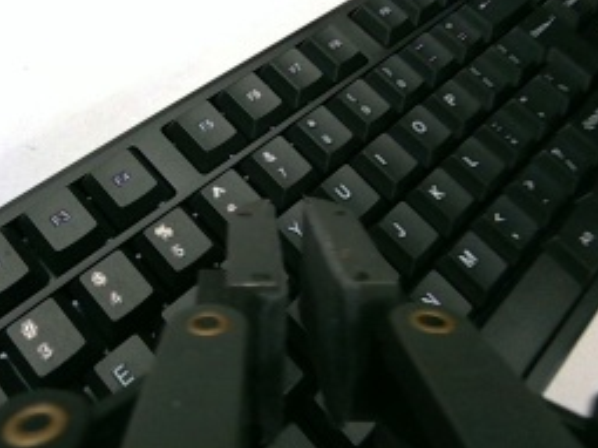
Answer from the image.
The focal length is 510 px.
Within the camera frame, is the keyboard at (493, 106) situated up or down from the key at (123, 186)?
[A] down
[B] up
[B] up
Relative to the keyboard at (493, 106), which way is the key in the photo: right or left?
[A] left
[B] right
[A] left
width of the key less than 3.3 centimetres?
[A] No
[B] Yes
[B] Yes
